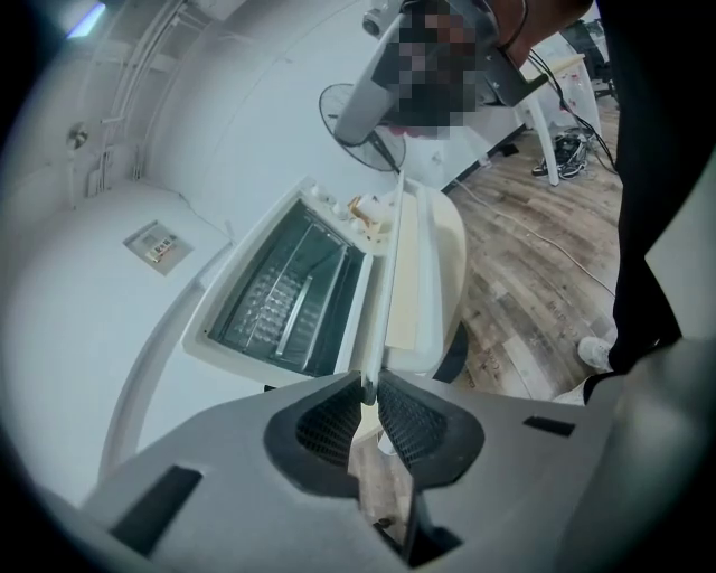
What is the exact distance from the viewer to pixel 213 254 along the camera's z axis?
1346mm

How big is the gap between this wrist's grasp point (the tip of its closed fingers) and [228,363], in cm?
19.2

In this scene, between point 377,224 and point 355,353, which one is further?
point 377,224

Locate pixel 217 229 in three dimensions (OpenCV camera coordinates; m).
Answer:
(-1.601, -0.624, 1.482)

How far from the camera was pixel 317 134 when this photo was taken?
3.825 ft

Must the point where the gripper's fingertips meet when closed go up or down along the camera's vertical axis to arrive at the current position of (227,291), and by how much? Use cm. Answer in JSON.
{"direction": "up", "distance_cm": 4.6}

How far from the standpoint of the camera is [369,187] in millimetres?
1528

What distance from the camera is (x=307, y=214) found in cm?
36.5

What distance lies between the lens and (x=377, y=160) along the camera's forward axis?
118.1 centimetres

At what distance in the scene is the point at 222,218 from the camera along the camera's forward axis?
4.833 feet

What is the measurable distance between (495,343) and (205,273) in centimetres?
223.5

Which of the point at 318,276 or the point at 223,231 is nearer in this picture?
the point at 318,276

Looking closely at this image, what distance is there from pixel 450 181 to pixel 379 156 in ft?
2.972

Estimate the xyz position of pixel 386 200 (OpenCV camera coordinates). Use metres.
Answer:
(0.097, -0.351, 0.647)

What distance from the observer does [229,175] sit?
123.1 cm

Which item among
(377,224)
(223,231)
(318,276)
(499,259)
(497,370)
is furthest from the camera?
(223,231)

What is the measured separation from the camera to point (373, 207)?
1.794 ft

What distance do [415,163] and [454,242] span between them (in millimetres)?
1630

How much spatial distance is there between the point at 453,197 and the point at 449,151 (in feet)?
1.588

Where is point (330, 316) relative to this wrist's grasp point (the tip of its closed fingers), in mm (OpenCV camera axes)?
(-73, 7, 226)

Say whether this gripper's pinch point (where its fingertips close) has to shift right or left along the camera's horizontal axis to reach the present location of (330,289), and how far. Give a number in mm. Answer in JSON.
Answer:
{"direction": "left", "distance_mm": 78}

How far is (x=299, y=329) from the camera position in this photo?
0.425 metres

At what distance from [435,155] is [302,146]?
1.272 m

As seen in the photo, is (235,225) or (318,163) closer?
(318,163)

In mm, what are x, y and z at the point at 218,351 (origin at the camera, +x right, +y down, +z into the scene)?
(-180, 82, 166)

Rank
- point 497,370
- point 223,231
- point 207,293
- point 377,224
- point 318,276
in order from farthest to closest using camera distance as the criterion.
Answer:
1. point 223,231
2. point 497,370
3. point 377,224
4. point 318,276
5. point 207,293

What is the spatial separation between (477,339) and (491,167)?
1.754 m
